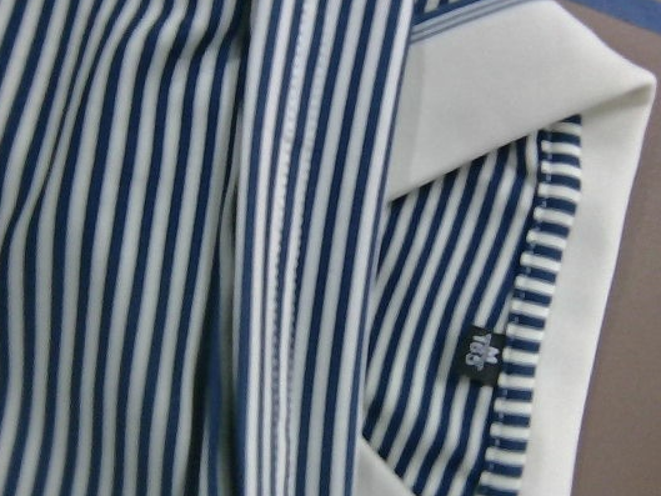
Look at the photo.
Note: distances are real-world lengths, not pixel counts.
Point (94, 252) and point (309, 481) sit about 8 cm from each other.
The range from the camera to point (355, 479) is 15 cm.
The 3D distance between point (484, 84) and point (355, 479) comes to 11 cm.
